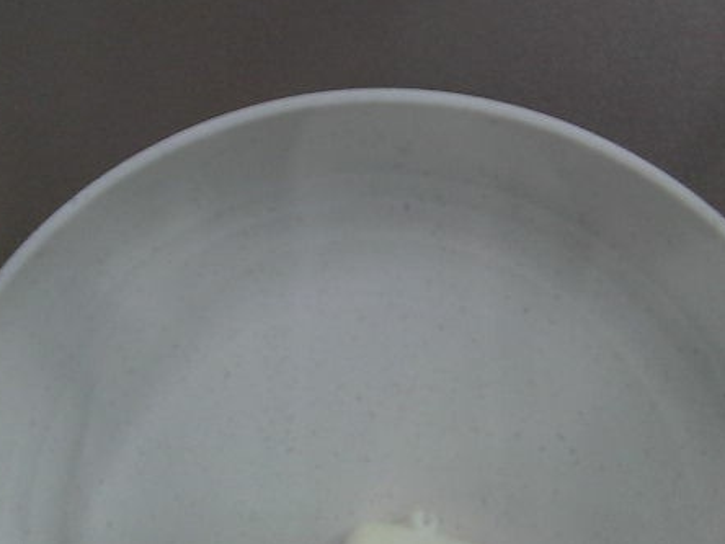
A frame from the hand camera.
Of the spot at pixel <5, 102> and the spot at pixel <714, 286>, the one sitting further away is the spot at pixel <5, 102>.
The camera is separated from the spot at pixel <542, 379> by 6.5 in.
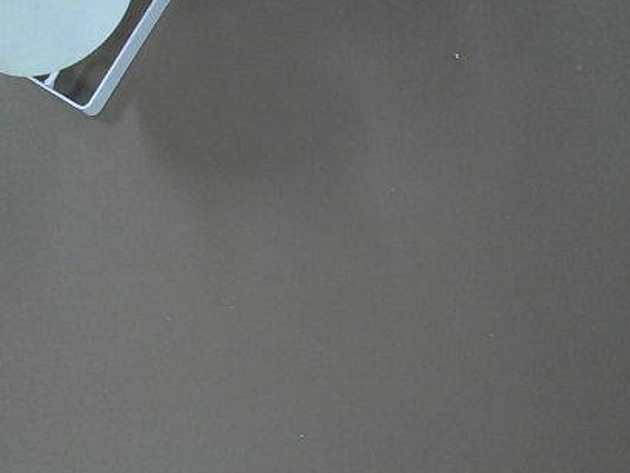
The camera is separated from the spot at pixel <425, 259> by 13.9 in.
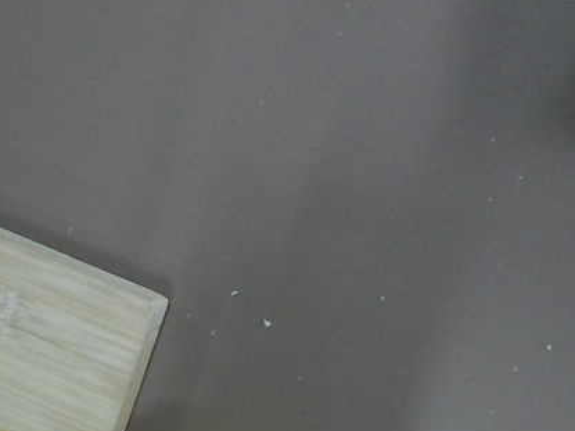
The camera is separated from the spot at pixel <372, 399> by 10.7 in.
